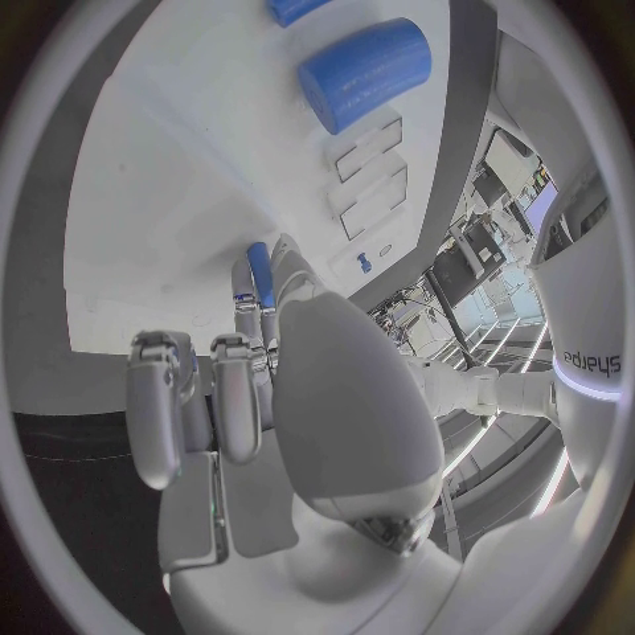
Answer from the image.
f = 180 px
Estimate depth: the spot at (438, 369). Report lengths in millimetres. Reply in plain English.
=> The spot at (438, 369) lies at roughly 339 millimetres from the camera.
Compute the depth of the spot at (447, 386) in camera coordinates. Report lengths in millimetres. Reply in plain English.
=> The spot at (447, 386) has a depth from the camera of 325 millimetres.
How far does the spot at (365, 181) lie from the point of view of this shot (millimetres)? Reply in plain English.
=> Seen from the camera, the spot at (365, 181) lies at a depth of 123 millimetres.
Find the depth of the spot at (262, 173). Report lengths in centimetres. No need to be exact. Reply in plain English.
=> Looking through the camera, the spot at (262, 173) is about 9 centimetres away.
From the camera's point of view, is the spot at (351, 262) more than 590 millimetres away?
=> No
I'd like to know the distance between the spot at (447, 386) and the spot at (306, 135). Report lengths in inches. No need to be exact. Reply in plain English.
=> The estimated distance from the spot at (306, 135) to the spot at (447, 386) is 18 inches.
